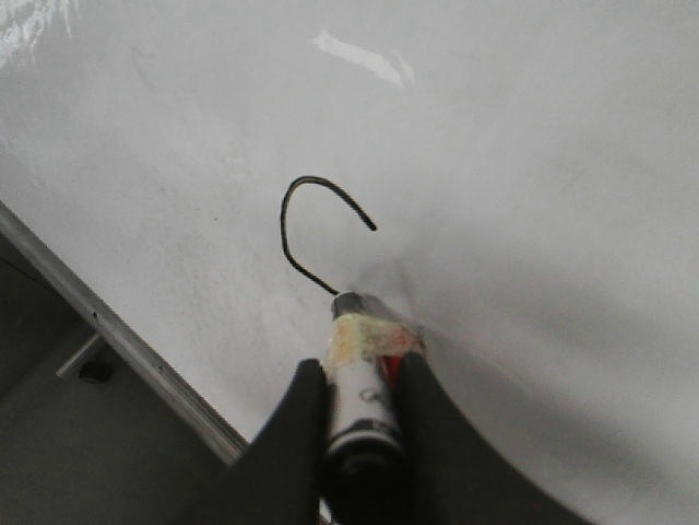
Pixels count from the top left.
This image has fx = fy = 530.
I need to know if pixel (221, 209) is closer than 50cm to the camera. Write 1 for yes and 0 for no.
1
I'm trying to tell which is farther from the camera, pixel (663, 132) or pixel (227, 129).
Pixel (227, 129).
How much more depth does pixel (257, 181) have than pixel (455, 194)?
5.0cm.
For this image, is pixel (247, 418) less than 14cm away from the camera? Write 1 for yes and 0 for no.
0
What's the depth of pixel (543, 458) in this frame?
18.5cm.
